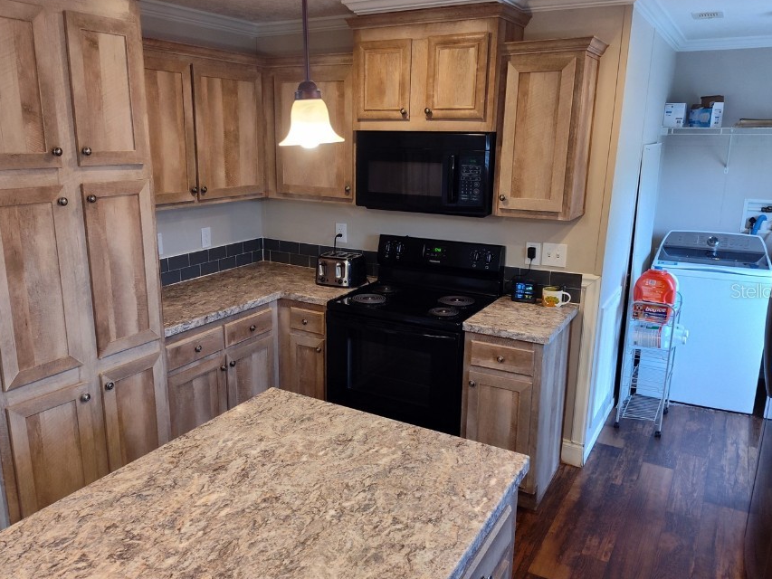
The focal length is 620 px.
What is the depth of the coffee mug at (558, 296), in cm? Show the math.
Edge pixels: (541, 296), (571, 296)
Actual span ≈ 15.4 cm
Apparent span = 571 - 541 = 30 px
Distance from the camera = focal length · actual span / apparent span = 620 · 15.4 / 30 = 318.3 cm
